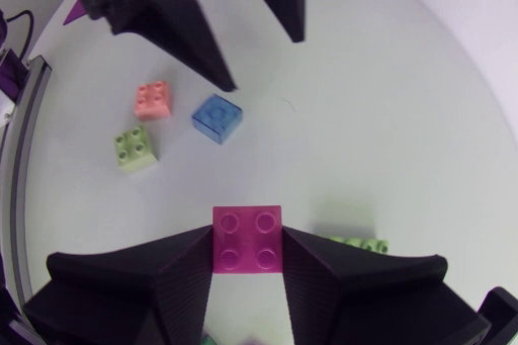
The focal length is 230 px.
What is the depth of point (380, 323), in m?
0.03
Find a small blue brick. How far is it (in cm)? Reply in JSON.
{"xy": [218, 115], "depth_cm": 18.6}
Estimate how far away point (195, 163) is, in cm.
19.1
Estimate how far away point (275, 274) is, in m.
0.16
